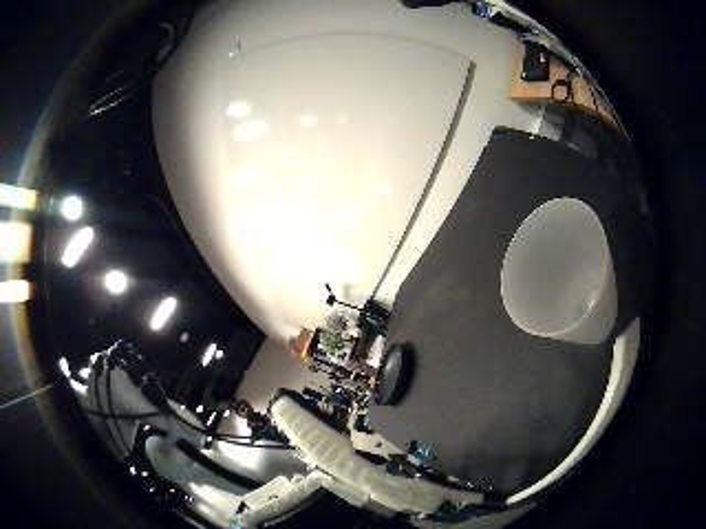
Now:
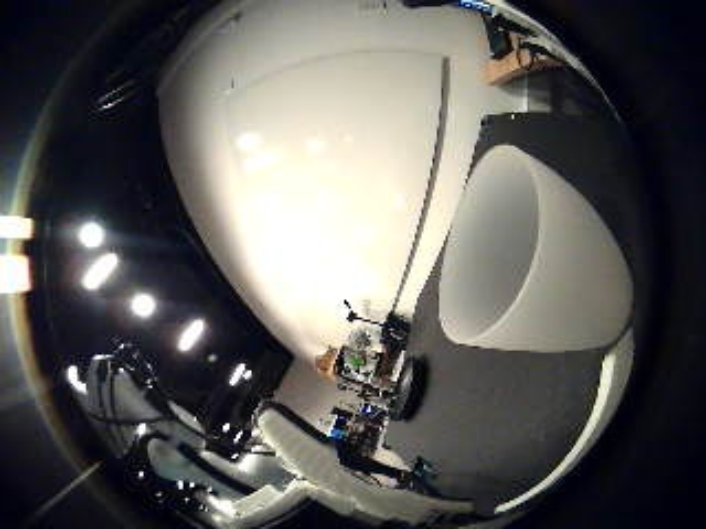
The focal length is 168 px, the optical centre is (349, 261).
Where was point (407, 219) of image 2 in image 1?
[400, 210]
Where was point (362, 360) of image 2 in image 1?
[340, 343]
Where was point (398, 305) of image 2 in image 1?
[378, 291]
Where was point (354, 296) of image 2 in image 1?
[335, 280]
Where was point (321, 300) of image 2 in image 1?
[299, 282]
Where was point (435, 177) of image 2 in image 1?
[437, 174]
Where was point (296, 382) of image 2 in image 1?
[267, 362]
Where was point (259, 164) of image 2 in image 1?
[251, 134]
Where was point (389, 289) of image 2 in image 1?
[371, 275]
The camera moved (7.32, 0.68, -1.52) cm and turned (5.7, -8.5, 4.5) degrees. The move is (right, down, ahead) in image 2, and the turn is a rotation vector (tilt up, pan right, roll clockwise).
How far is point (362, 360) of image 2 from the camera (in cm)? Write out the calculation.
In image 1: (340, 343)
Lens distortion: too large to triangulate
Depth ≈ 153.6 cm
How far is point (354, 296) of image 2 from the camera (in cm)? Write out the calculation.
In image 1: (335, 280)
Lens distortion: small
Corrected for the turn = (335, 280) rotated by (-5.7, 8.5, -4.5) degrees = (362, 297)
Disparity in x = 362 − 354 = 8 px, too small to triangulate
Depth ≈ 147.4 cm
